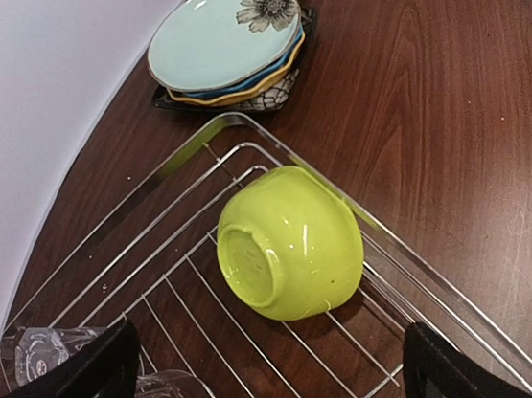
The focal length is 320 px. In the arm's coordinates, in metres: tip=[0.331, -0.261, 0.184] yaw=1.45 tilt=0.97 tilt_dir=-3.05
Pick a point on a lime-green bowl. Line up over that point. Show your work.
Lime-green bowl: at (292, 243)
Where the gripper would land: (332, 342)
Error right in the picture ≈ -0.009 m
Error up in the picture ≈ 0.057 m
Picture right, in the arm's axes = (cos(yaw), sin(yaw)) = (cos(1.45), sin(1.45)) = (0.121, 0.993)
Picture up, in the arm's axes = (-sin(yaw), cos(yaw)) = (-0.993, 0.121)
Move = error right · picture right + error up · picture up = -0.009 · (0.121, 0.993) + 0.057 · (-0.993, 0.121) = (-0.058, -0.002) m
New position = tip + move = (0.331, -0.261) + (-0.058, -0.002) = (0.273, -0.263) m
Distance to move = √((-0.058)² + (-0.002)²) = 0.058 m
Lined up before moving (within 0.02 m)? 0.058 ≥ 0.02, so no
